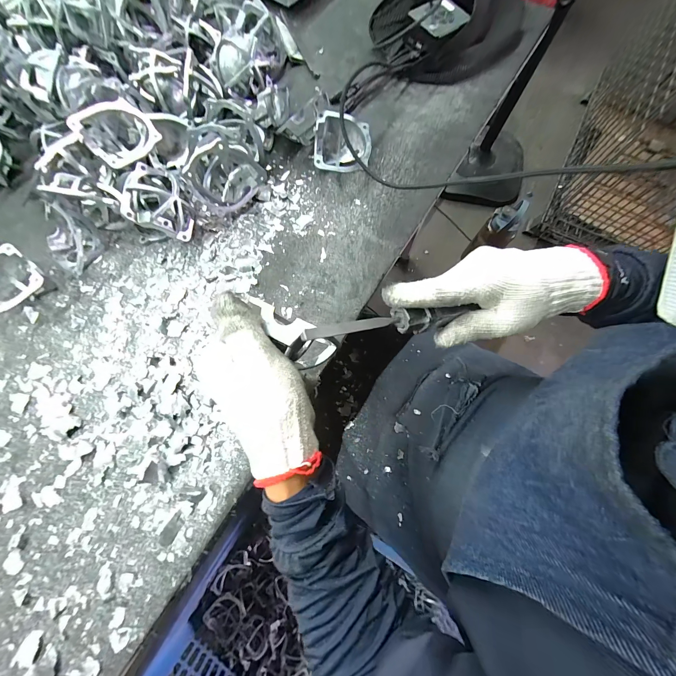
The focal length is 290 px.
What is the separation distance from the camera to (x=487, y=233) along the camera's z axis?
1.071 metres

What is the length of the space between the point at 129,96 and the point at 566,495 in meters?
0.630

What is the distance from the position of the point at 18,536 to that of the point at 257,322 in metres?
0.378

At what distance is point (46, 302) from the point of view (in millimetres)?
392

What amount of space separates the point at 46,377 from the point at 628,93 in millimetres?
1908

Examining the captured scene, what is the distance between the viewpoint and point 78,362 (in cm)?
37.0

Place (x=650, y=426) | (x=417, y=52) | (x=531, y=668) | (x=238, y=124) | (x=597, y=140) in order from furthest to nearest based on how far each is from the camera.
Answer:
(x=597, y=140) → (x=417, y=52) → (x=238, y=124) → (x=650, y=426) → (x=531, y=668)

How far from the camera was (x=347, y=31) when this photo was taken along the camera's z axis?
1.827 ft

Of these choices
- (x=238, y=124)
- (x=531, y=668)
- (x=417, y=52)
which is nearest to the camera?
(x=531, y=668)

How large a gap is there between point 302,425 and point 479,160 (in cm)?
158.1

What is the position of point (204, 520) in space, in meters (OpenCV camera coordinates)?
(-0.147, 0.201, 0.323)

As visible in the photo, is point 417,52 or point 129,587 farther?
point 417,52

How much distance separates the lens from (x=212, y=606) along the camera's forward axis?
2.389 ft

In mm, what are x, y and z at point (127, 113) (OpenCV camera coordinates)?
(-269, -287, 374)

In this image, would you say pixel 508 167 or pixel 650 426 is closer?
pixel 650 426

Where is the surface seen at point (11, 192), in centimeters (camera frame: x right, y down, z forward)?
(-49.3, -22.0, 44.2)

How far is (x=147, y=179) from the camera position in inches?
14.75

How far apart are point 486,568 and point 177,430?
32.5cm

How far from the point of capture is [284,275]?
40.0 cm

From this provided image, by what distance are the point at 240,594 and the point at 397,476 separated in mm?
671

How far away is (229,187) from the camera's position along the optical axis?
412mm

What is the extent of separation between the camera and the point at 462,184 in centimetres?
134.2

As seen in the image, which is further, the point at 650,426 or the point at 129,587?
the point at 129,587
